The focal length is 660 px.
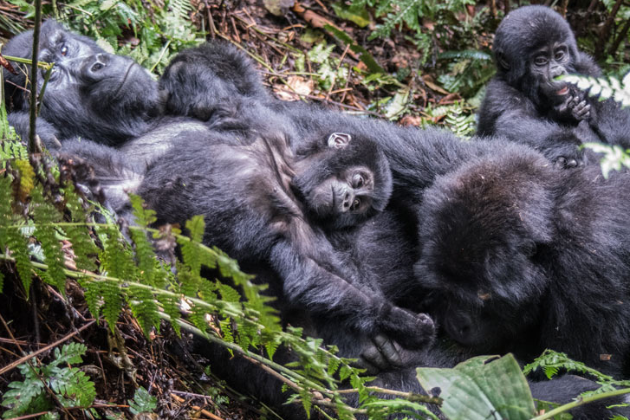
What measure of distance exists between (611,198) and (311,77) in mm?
2989

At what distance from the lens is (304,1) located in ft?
21.7

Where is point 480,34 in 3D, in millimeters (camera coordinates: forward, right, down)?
(6567, 1645, -1748)

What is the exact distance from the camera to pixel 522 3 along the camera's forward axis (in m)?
6.83

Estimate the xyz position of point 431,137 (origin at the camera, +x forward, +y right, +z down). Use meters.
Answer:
(4.13, 0.72, -0.45)

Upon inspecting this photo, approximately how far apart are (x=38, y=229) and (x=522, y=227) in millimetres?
2309

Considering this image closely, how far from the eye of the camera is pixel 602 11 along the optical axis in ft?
21.2

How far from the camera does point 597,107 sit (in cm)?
493

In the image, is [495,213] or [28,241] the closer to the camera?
[28,241]

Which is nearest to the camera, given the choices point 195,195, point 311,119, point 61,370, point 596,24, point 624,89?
point 624,89

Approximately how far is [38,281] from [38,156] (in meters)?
0.51

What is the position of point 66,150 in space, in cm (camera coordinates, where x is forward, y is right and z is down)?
(381, -140, -34)

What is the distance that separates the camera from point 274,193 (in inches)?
139

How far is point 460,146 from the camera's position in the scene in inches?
159

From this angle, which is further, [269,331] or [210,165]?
[210,165]

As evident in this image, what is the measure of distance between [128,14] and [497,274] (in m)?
3.34

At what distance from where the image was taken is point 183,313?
3095 millimetres

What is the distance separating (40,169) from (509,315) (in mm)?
2448

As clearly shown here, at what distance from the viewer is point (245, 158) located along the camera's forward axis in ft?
12.0

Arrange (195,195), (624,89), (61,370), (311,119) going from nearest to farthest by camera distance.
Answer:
1. (624,89)
2. (61,370)
3. (195,195)
4. (311,119)

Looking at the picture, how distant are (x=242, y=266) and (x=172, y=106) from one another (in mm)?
1600

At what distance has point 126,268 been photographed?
2320 millimetres
